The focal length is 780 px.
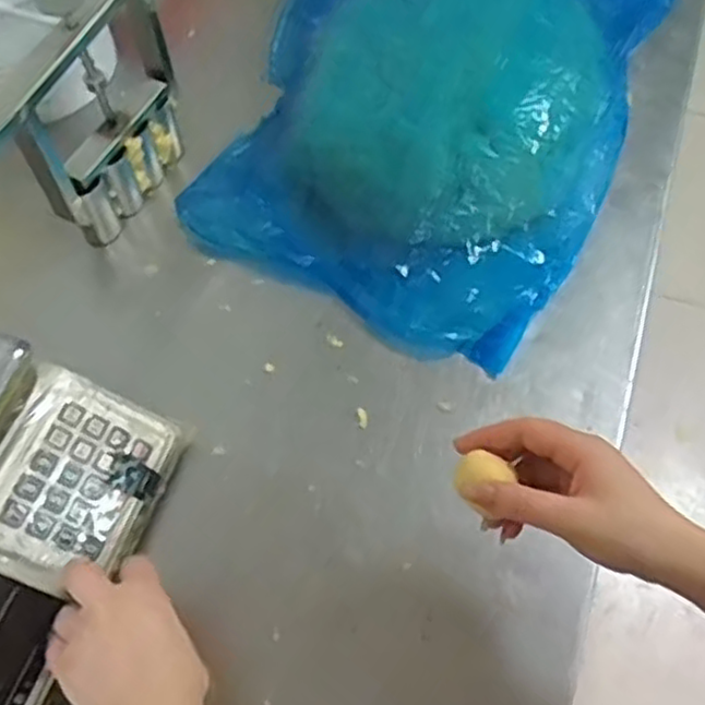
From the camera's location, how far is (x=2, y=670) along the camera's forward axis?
52.8cm

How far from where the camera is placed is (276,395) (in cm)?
67.2

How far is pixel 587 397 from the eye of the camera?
653 millimetres

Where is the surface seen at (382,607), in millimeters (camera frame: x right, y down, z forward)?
(23, 189, 581)

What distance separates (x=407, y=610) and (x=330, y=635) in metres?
0.059

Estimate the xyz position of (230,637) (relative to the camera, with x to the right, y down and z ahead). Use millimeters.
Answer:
(-88, 207, 574)

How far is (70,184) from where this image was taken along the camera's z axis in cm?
67.4

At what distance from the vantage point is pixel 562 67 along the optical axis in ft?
2.398

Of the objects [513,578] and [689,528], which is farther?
[513,578]

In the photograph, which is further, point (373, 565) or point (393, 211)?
point (393, 211)

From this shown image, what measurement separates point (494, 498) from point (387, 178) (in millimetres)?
347

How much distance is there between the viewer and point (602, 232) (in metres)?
0.747

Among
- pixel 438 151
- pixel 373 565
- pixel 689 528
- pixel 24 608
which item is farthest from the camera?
pixel 438 151

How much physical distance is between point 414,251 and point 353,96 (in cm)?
16.2

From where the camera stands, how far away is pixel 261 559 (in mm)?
604

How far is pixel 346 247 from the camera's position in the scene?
2.330ft

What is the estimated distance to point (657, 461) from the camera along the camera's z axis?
5.003 feet

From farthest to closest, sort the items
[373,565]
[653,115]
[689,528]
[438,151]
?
[653,115]
[438,151]
[373,565]
[689,528]

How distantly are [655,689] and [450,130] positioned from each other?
39.48 inches

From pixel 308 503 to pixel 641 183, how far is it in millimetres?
462

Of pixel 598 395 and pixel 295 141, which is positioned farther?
pixel 295 141

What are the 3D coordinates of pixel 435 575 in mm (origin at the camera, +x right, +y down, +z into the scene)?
(63, 168, 586)

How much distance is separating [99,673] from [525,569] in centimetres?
30.5
